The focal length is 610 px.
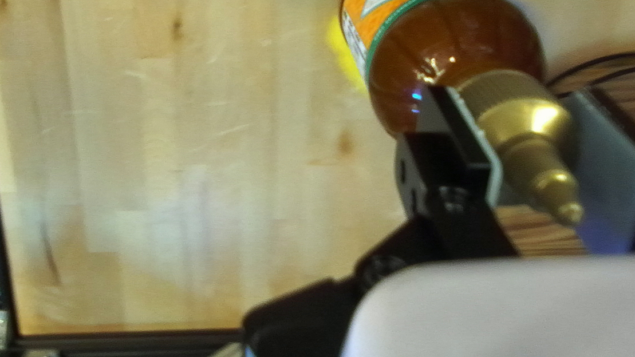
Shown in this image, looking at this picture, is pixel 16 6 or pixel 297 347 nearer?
pixel 297 347

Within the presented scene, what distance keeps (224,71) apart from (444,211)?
39.4 centimetres

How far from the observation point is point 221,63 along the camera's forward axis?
1.576ft

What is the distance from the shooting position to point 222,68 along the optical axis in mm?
483

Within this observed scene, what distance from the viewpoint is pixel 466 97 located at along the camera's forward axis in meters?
0.16

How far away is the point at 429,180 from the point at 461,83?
4.9 cm

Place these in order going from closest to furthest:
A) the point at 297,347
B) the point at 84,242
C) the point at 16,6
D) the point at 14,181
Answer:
the point at 297,347 → the point at 16,6 → the point at 14,181 → the point at 84,242

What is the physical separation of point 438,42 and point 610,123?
0.06 meters

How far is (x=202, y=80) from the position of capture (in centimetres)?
48.6

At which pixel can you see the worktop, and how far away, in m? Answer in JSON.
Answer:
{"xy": [196, 105], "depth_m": 0.495}

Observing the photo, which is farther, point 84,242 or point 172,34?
point 84,242

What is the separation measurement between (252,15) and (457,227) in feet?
1.27

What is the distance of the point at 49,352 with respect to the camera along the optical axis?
0.57 metres

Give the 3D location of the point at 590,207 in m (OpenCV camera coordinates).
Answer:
(0.062, 0.006, 0.145)

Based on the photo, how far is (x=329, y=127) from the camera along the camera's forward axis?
0.52 metres

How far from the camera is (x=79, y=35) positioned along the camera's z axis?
1.502ft

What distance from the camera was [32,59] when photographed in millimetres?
463

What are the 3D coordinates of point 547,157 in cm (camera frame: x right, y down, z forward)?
(5.3, -0.5, 14.4)

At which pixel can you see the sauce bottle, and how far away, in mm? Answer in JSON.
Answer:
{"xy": [454, 55], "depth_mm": 174}
